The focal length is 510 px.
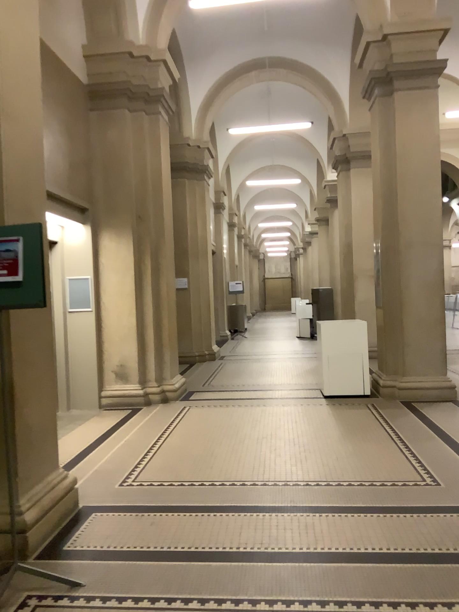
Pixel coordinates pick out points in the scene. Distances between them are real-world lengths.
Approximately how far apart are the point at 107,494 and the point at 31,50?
9.85 feet

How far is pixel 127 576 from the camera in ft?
8.58

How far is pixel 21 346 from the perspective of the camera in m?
2.98

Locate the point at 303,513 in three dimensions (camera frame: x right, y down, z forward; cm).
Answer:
(47, 135, 327)

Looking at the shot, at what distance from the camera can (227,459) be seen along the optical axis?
14.2ft

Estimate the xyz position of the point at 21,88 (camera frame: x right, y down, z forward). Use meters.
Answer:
(-1.23, -1.27, 2.98)

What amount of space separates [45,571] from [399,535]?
1957 millimetres

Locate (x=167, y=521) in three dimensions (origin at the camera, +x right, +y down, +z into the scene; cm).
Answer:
(-40, 138, 323)

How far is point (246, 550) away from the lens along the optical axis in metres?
2.84

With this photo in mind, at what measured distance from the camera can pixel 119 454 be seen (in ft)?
15.0

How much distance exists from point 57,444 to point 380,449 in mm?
2637

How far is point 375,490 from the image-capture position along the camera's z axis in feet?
11.7

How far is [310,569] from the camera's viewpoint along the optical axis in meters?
2.61

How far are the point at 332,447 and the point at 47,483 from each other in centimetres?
241

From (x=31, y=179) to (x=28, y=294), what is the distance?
1016 mm

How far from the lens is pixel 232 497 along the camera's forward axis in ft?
11.7

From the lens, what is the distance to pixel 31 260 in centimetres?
240
